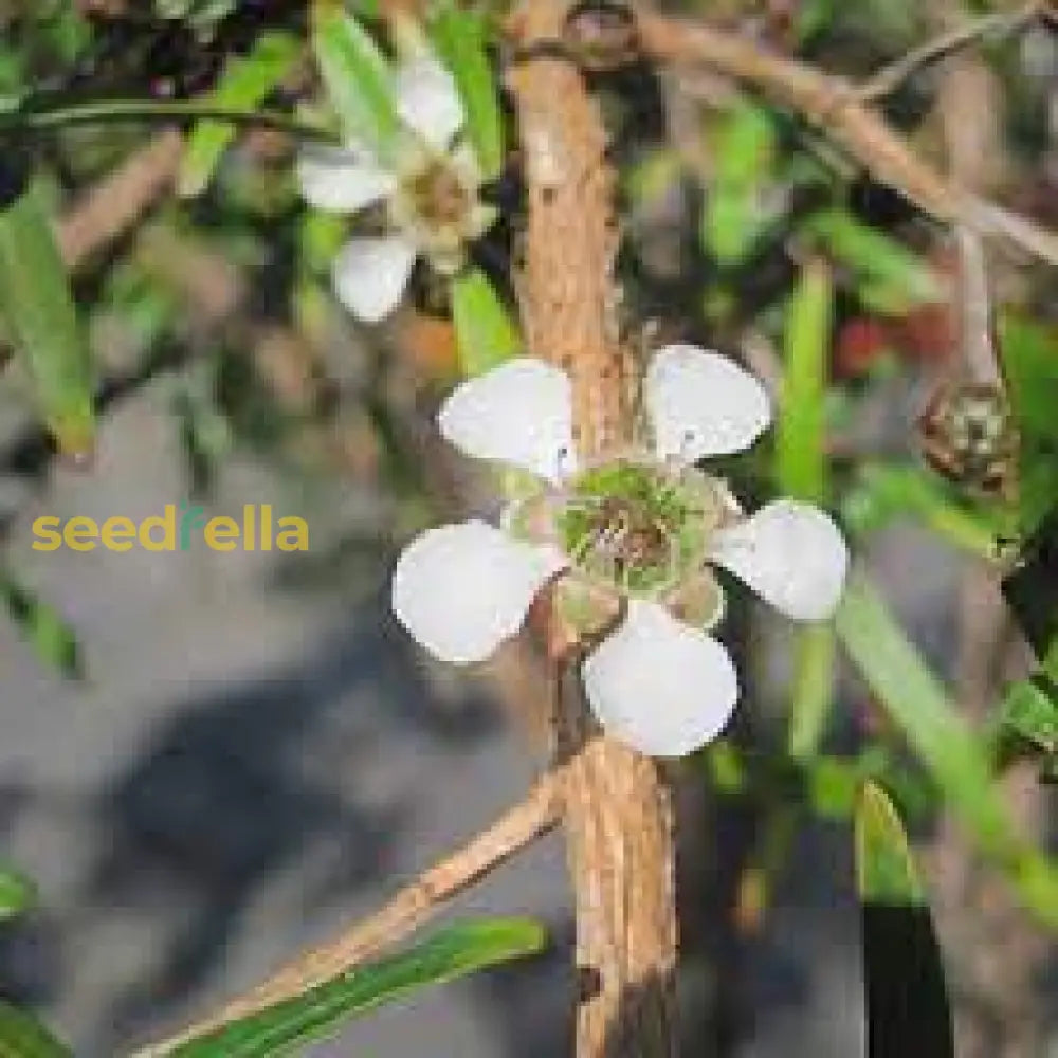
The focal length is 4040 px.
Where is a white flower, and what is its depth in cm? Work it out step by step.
Position in the image: (621, 543)
Endpoints: (424, 533), (840, 590)
Span in the image = sqrt((840 - 424)**2 + (590 - 533)**2) = 420 px
Actual span ~ 1.8 cm
Depth = focal length * actual span / span in the image = 4040 * 1.8 / 420 = 17.3 cm
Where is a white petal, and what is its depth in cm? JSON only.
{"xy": [467, 589], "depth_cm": 17.1}
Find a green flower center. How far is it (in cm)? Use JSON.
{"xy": [640, 524], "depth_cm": 17.6}
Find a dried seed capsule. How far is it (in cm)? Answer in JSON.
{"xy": [970, 436], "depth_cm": 18.6}
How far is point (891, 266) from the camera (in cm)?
24.5
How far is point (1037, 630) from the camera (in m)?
0.163
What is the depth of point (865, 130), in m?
0.200
